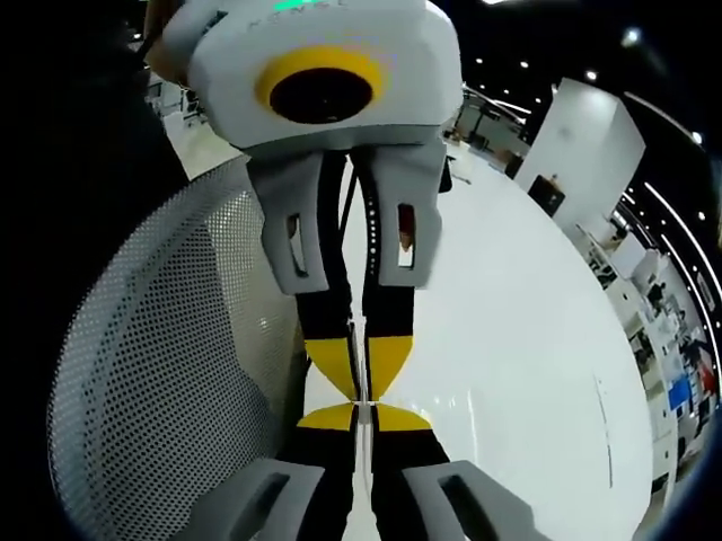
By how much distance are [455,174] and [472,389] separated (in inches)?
30.63

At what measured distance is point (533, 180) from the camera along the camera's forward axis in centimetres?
202.1

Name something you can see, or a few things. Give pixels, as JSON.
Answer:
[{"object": "white pillar", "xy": [577, 135]}]

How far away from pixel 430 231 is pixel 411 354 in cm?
19.5

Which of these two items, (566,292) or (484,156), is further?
(484,156)

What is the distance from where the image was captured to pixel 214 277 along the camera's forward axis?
176 mm

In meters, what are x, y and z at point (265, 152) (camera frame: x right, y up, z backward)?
(-0.035, 0.050, -0.072)

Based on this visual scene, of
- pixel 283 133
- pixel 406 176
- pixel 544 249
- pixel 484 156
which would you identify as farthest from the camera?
pixel 484 156

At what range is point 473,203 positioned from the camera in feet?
2.122

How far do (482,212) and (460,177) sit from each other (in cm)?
23.6

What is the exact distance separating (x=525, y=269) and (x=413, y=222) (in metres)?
0.533

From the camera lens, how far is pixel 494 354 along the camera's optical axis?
0.946 ft

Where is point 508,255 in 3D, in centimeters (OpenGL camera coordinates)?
(35.2, 8.1, -49.2)

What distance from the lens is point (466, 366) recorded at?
0.265 meters

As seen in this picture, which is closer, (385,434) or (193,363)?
(385,434)

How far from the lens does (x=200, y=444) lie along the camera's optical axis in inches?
4.09

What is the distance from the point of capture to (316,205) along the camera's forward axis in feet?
0.308

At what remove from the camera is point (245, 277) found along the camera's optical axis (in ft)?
0.693
